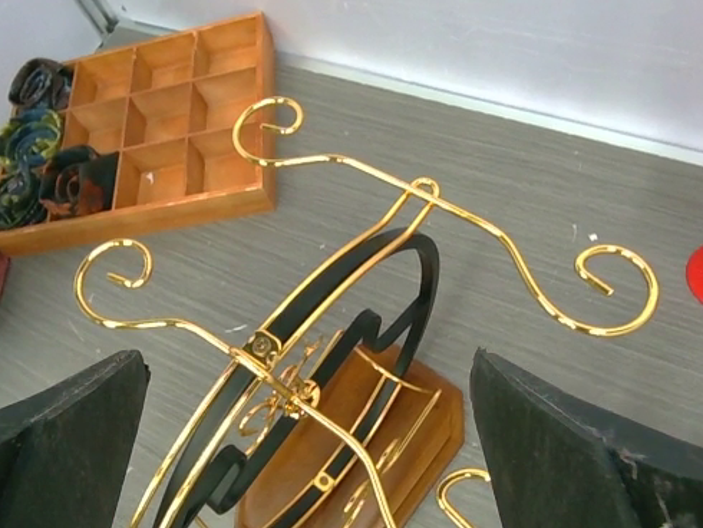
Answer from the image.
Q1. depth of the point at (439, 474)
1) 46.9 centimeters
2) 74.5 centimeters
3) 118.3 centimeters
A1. 1

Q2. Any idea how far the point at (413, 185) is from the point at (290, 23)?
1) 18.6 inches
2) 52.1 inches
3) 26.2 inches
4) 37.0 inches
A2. 1

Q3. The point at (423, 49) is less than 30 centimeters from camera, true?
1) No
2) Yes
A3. 1

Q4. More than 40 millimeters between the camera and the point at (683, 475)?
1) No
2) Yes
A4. 2

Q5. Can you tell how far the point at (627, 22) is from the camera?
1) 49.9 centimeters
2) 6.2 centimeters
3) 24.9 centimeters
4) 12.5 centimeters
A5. 1

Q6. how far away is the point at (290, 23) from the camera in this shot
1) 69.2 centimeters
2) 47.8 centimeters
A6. 1

